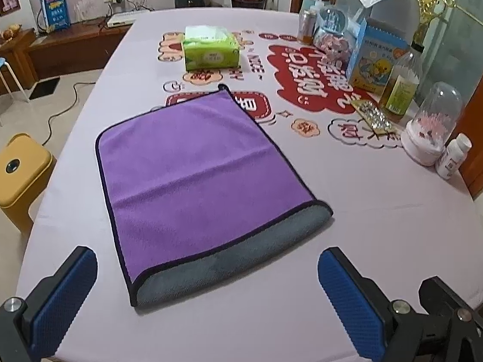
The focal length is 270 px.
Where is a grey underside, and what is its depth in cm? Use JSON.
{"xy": [171, 284], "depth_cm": 29.7}
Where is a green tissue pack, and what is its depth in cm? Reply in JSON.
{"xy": [209, 47], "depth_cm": 57.0}
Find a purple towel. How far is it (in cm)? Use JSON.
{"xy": [205, 198], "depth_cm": 38.6}
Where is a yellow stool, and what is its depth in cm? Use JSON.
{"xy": [16, 177], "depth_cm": 80.3}
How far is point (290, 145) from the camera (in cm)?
45.8
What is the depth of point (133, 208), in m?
0.375
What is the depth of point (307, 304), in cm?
29.0
